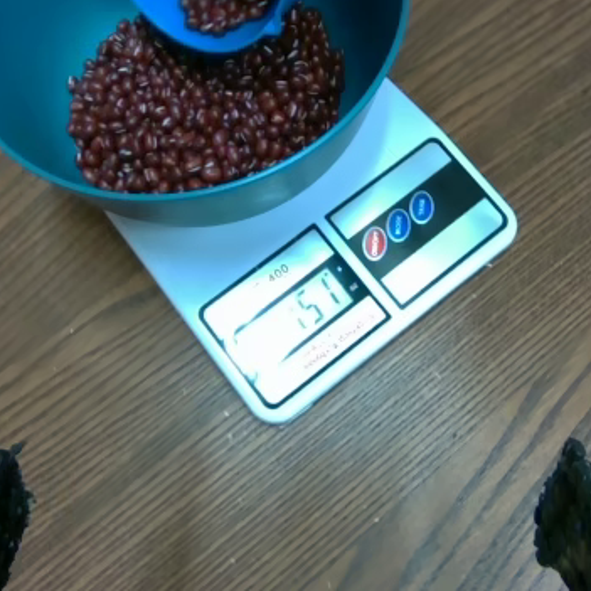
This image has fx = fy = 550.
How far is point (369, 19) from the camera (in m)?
0.226
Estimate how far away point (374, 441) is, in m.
0.242
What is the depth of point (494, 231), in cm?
25.3
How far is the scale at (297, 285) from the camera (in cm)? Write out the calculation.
True span ≈ 15.1 cm
Edges: (189, 325), (444, 134)
Apparent span = sqrt((444 - 189)^2 + (325 - 134)^2) = 319 px
Depth = focal length * true span / apparent span = 550 * 15.1 / 319 = 26.0 cm
